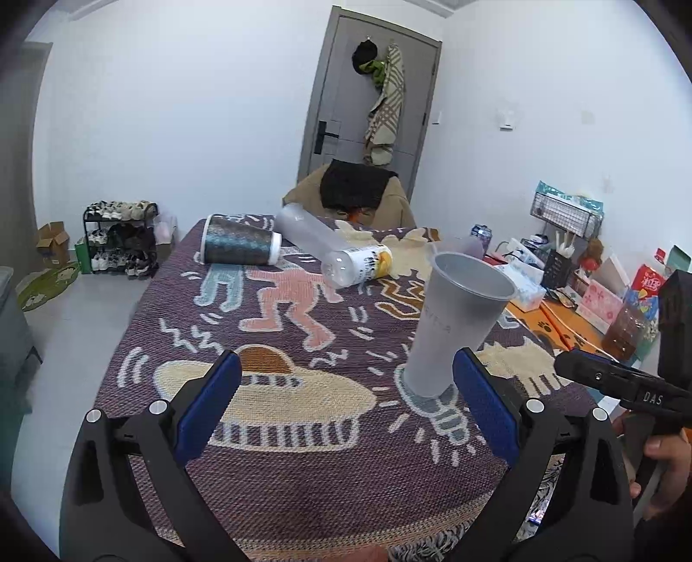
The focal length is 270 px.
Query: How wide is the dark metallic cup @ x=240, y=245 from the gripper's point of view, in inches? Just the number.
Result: 2.9
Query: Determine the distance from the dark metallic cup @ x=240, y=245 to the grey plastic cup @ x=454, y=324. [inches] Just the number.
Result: 14.1
